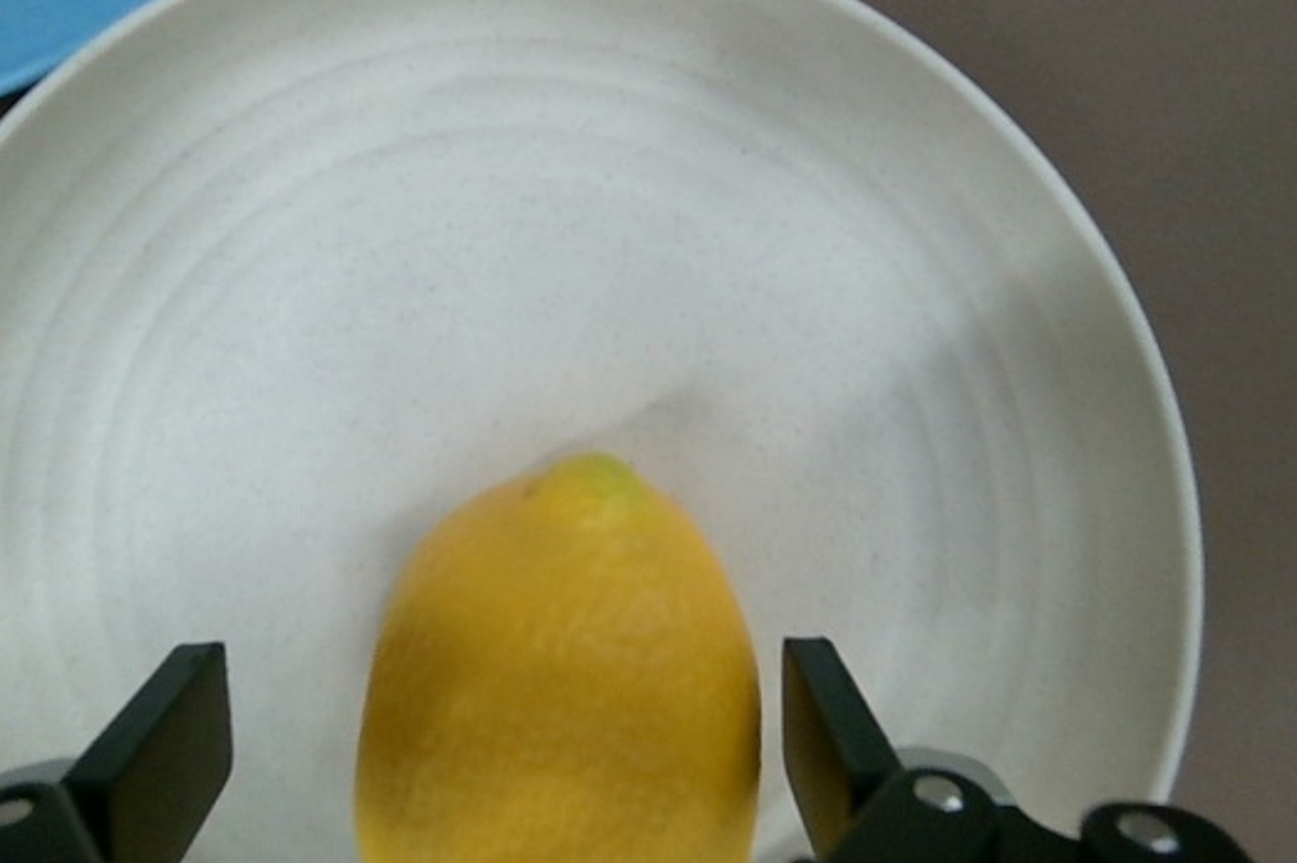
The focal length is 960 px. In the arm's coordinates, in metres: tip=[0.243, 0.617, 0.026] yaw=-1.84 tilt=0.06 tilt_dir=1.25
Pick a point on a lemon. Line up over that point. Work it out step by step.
Lemon: pixel (559, 683)
Spot straight below the gripper: (506, 658)
Gap right in the image ≈ 0.012 m
Gap up in the image ≈ 0.016 m, after correcting for the viewing angle (in raw pixels, the point is below the landing spot)
Image right, in the arm's axes = (cos(yaw), sin(yaw)) = (cos(-1.84), sin(-1.84)) = (-0.266, -0.964)
Image up, in the arm's axes = (-sin(yaw), cos(yaw)) = (0.964, -0.266)
Move = gap right * image right + gap up * image up = 0.012 * (-0.266, -0.964) + 0.016 * (0.964, -0.266) = (0.012, -0.016) m
Target = tip + move = (0.243, 0.617) + (0.012, -0.016) = (0.255, 0.601) m
Length of the move = sqrt(0.012^2 + (-0.016)^2) = 0.02000 m
Already lined up (within 0.02 m)? 0.02000 >= 0.02, so no
